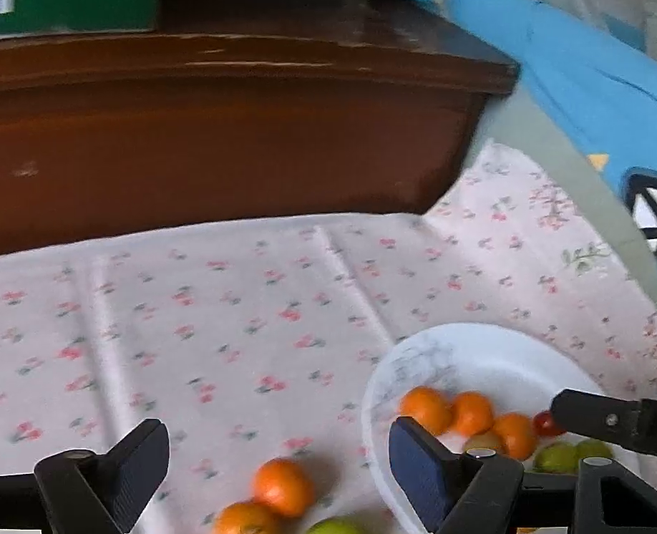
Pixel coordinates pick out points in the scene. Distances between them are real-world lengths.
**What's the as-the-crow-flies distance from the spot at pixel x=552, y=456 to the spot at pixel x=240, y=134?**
Roughly 314mm in a straight line.

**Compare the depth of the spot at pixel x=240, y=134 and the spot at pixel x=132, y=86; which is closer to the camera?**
That would be the spot at pixel x=132, y=86.

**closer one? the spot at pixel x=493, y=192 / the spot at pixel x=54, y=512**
The spot at pixel x=54, y=512 sits closer.

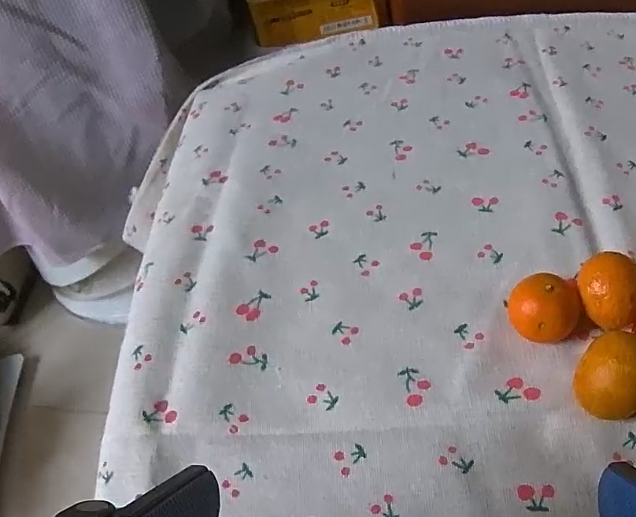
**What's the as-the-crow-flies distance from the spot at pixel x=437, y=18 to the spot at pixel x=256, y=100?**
Roughly 160mm in a straight line.

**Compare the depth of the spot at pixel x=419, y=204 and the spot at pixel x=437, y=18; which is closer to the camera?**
That would be the spot at pixel x=419, y=204.

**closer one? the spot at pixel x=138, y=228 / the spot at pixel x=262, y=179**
The spot at pixel x=262, y=179 sits closer.

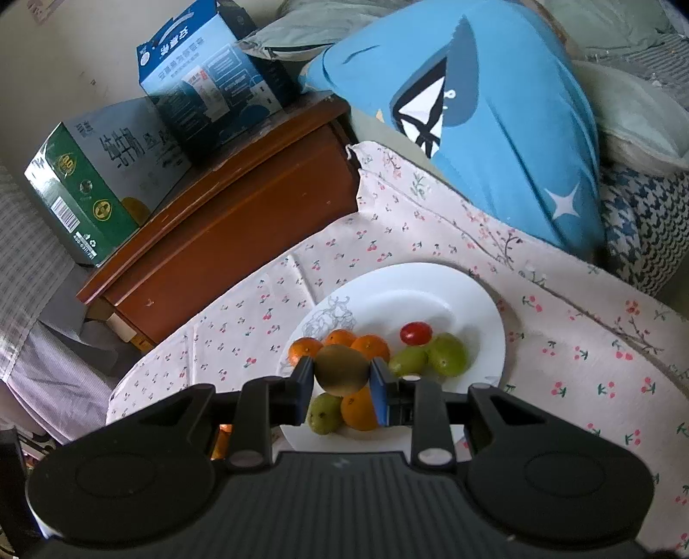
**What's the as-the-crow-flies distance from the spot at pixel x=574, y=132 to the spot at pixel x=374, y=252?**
Roughly 276mm in a straight line.

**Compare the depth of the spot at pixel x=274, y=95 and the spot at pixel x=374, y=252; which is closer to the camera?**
That would be the spot at pixel x=374, y=252.

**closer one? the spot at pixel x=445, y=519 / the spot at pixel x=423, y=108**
The spot at pixel x=445, y=519 sits closer.

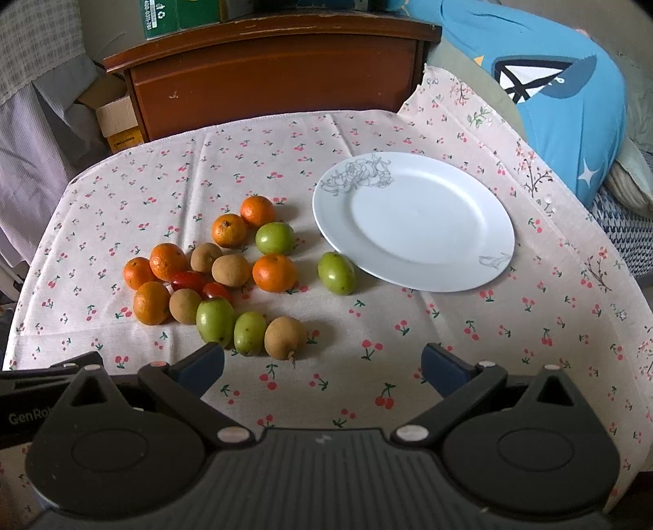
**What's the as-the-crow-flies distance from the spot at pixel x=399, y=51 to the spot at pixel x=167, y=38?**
Roughly 339mm in a straight line.

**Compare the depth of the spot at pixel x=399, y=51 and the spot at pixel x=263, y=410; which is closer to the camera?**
That would be the spot at pixel x=263, y=410.

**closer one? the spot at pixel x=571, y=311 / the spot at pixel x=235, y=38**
The spot at pixel x=571, y=311 sits closer.

